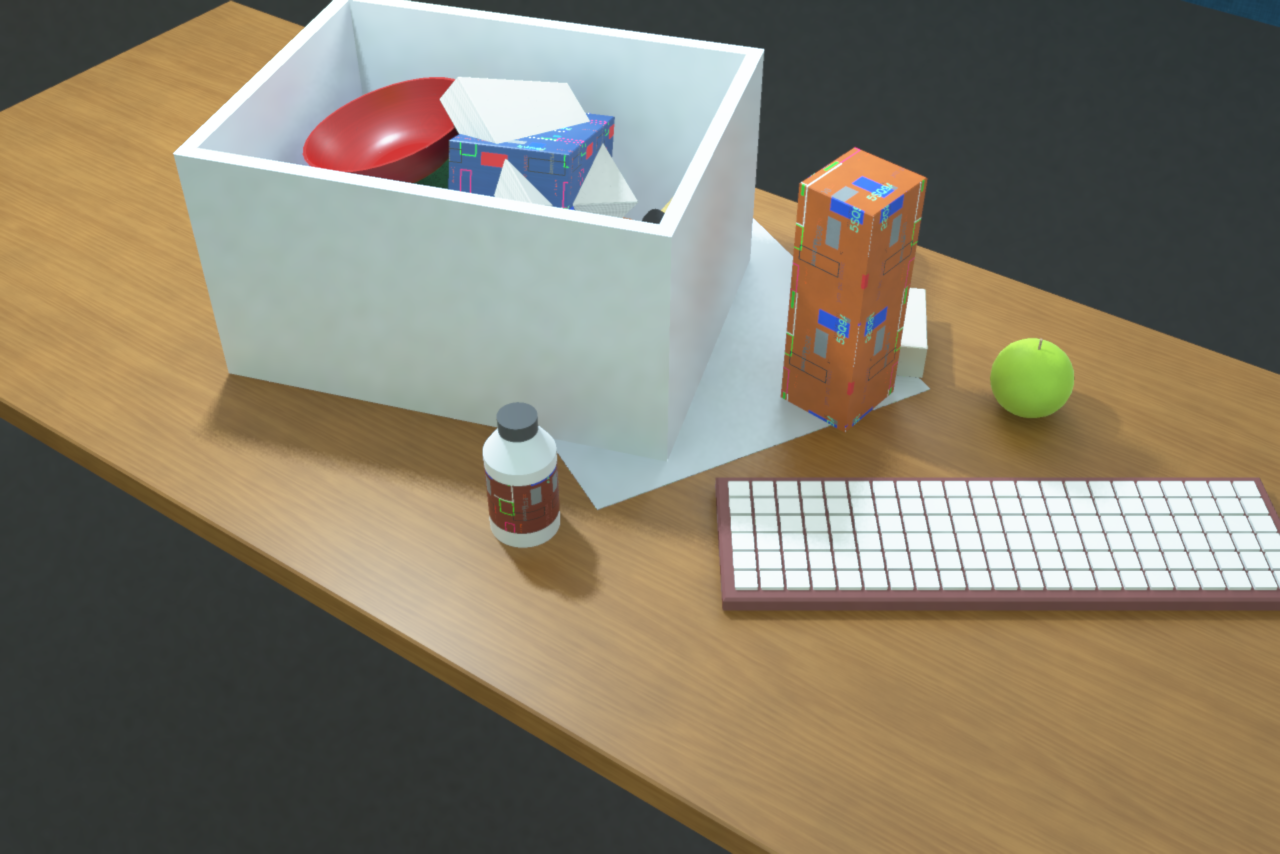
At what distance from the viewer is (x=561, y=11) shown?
3.665 meters

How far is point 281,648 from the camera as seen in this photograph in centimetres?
207.6

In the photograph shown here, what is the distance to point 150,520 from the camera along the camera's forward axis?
227.4 cm

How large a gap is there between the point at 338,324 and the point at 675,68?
1.224ft

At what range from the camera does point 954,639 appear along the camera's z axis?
3.303ft

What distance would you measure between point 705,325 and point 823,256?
0.148m

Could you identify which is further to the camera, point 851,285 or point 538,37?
point 538,37

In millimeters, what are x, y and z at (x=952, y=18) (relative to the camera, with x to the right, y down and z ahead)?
(812, -1062, 3636)

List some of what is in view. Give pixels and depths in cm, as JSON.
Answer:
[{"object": "bottle", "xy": [521, 478], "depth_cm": 102.5}, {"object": "box", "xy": [850, 285], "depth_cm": 107.9}]

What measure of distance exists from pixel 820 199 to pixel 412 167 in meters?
0.335

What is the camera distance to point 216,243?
3.712 ft

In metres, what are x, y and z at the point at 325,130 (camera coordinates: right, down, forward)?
(-0.275, -0.259, 1.222)

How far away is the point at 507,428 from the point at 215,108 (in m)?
0.776

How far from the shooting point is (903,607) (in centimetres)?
102.2

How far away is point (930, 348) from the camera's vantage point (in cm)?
125.7

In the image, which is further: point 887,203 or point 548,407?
point 548,407

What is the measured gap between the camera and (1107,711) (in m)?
0.960

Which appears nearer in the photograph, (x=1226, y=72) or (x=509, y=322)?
(x=509, y=322)
